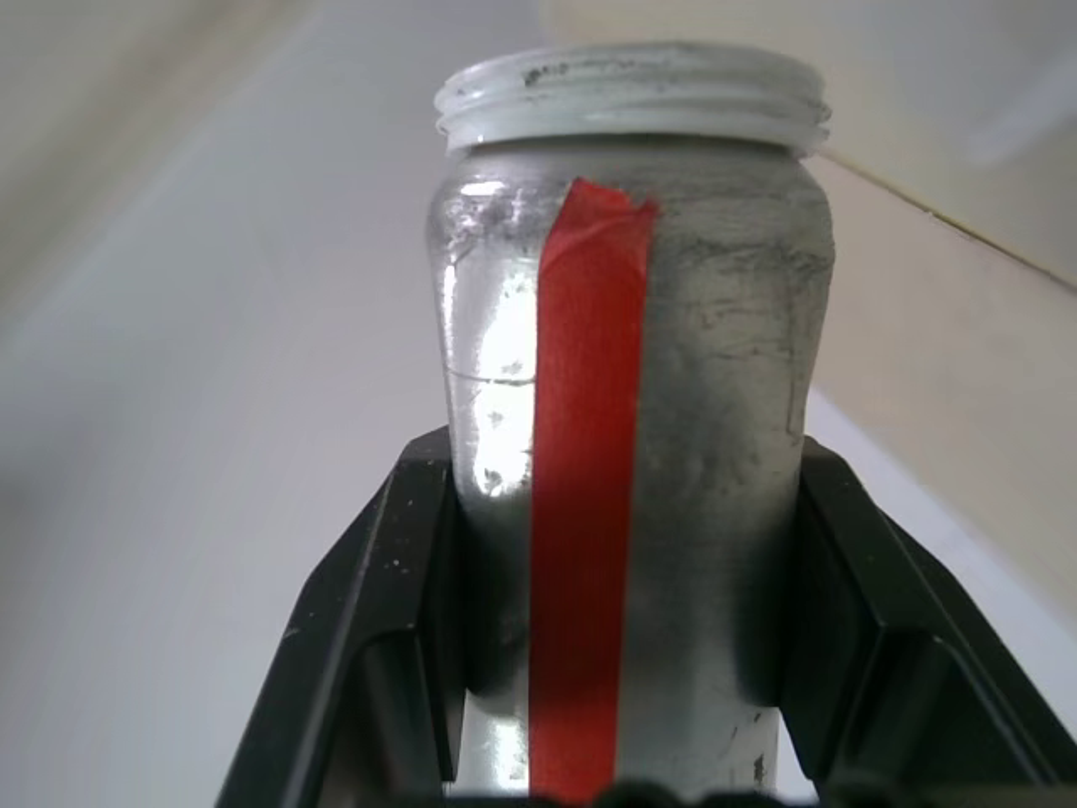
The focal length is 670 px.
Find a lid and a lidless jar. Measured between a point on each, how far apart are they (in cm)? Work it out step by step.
Lid: at (660, 88), depth ≈ 5.8 cm
Lidless jar: at (700, 130), depth ≈ 5.9 cm
Difference in the image plane ≈ 0.5 cm
Depth difference = 5.9 − 5.8 = 0.1 cm
Distance = √(difference in the image plane² + depth difference²) = √(0.5² + 0.1²) = 0.5 cm
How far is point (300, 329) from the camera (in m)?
0.80
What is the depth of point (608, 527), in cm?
6.3
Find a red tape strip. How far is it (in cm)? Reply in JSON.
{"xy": [593, 270], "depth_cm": 5.8}
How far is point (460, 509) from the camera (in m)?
0.07
